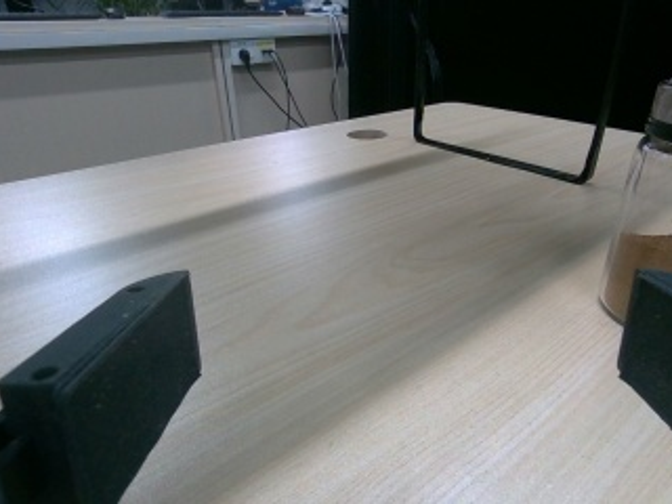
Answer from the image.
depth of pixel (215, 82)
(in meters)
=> 1.605 m
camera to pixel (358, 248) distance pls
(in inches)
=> 11.4 in
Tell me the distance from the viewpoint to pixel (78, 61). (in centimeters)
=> 137.8 cm
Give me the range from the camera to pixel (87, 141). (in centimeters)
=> 146.9 cm
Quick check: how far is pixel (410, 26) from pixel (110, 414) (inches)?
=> 59.9 in
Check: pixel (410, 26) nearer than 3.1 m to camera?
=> yes
